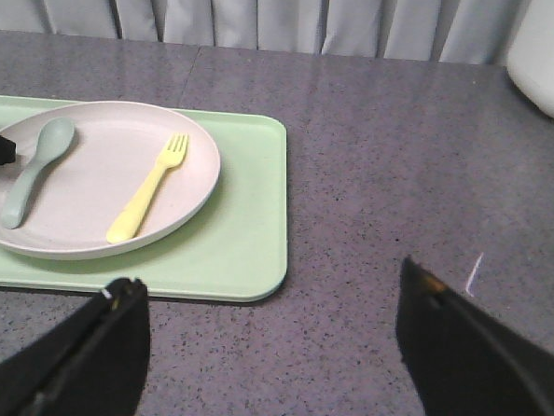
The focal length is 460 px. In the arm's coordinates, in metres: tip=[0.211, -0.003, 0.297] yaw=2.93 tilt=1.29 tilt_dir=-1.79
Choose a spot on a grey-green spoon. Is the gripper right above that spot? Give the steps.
Grey-green spoon: pixel (55, 136)
Going straight down, the gripper lands: below the picture
Gap right in the picture ≈ -0.217 m
Gap up in the picture ≈ 0.345 m
Picture right, in the arm's axes = (cos(yaw), sin(yaw)) = (cos(2.93), sin(2.93)) = (-0.978, 0.210)
Picture up, in the arm's axes = (-sin(yaw), cos(yaw)) = (-0.210, -0.978)
Move = gap right × picture right + gap up × picture up = -0.217 × (-0.978, 0.210) + 0.345 × (-0.210, -0.978) = (0.140, -0.383) m
Goal = tip + move = (0.211, -0.003) + (0.140, -0.383) = (0.351, -0.386) m
Distance to move = √(0.140² + (-0.383)²) = 0.408 m
Lined up (within 0.02 m)? 0.408 ≥ 0.02, so no
